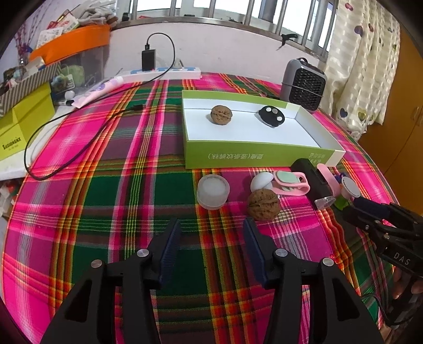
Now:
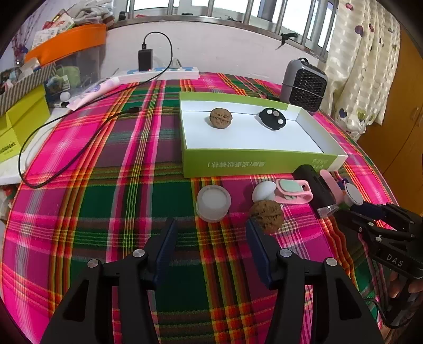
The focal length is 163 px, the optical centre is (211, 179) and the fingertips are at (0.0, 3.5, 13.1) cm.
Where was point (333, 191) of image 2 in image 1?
[330, 184]
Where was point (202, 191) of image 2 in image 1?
[202, 180]
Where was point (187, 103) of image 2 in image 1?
[189, 101]
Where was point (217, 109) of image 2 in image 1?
[218, 107]
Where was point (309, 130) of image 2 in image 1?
[308, 128]
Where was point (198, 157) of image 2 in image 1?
[199, 148]
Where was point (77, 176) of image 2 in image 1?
[83, 168]
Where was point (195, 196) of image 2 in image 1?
[196, 185]
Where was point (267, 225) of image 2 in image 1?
[265, 212]
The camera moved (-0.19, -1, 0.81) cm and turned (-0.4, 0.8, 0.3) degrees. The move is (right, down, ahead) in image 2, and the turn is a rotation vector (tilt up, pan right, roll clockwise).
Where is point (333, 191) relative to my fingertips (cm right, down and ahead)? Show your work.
Match in image 1: (330, 184)
Lens distortion: too large to triangulate
Depth ≈ 14.9 cm
Right of the camera ≈ 14.0 cm
Down from the camera ≈ 1.3 cm
From the fingertips = (right, down, depth) - fingertips = (14.0, 1.3, 14.9) - (0.0, 3.5, 13.1) = (14.0, -2.2, 1.8) cm
Between the fingers? no
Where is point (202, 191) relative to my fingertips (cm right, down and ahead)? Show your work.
Match in image 1: (202, 180)
Lens distortion: small
Without the rotation = (202, 180) rotated by (0.4, -0.8, -0.3) degrees = (200, 179)
Disparity in y = 179 - 191 = -12 px
Pixels from centre = 179 - 179 = 0 px
Depth = (focal length * move down - pixels from centre * move ahead) / disparity = (163 * (-1) - 0 * 0.81) / (-12) = (-163 - 0) / (-12) = -163 / (-12) = 13.6 cm
Right of the camera = (x - centre x) * depth / focal length = (202 - 211) * 13.6 / 163 = -0.8 cm
Down from the camera = (y - centre y) * depth / focal length = (191 - 179) * 13.6 / 163 = 1.0 cm
From the fingertips = (right, down, depth) - fingertips = (-0.8, 1.0, 13.6) - (0.0, 3.5, 13.1) = (-0.8, -2.5, 0.5) cm
Between the fingers? no
